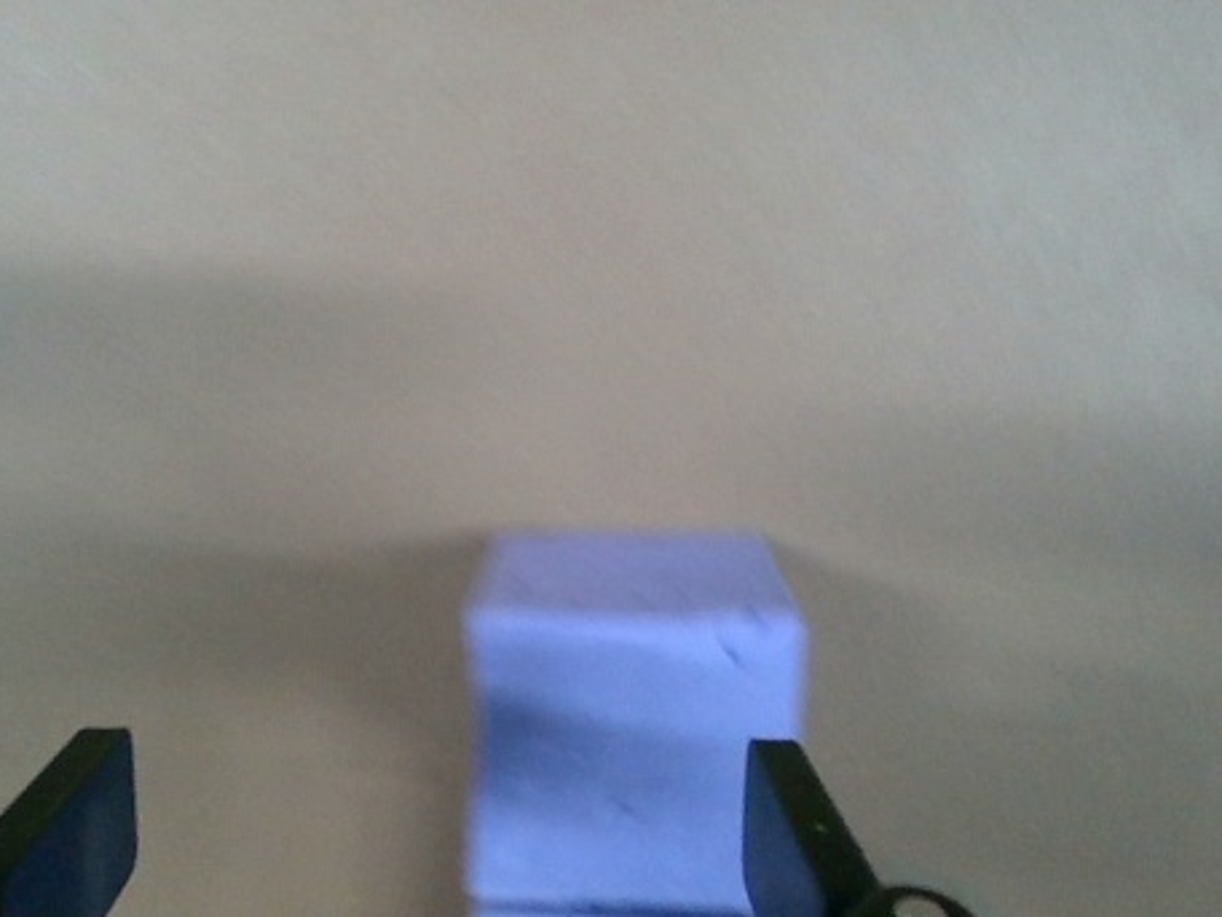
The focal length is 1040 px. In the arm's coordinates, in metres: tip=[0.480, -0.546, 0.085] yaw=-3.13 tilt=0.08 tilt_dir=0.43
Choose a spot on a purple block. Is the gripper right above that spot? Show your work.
Purple block: at (633, 655)
Going straight down, the gripper lands at: (463, 711)
Gap right in the image ≈ 0.031 m
Gap up in the image ≈ 0.013 m
Image right, in the arm's axes = (cos(yaw), sin(yaw)) = (cos(-3.13), sin(-3.13)) = (-1.000, -0.012)
Image up, in the arm's axes = (-sin(yaw), cos(yaw)) = (0.012, -1.000)
Move = gap right × image right + gap up × image up = 0.031 × (-1.000, -0.012) + 0.013 × (0.012, -1.000) = (-0.031, -0.013) m
Target = tip + move = (0.480, -0.546) + (-0.031, -0.013) = (0.449, -0.559) m
Length of the move = √((-0.031)² + (-0.013)²) = 0.034 m
Lined up (within 0.02 m)? 0.034 ≥ 0.02, so no
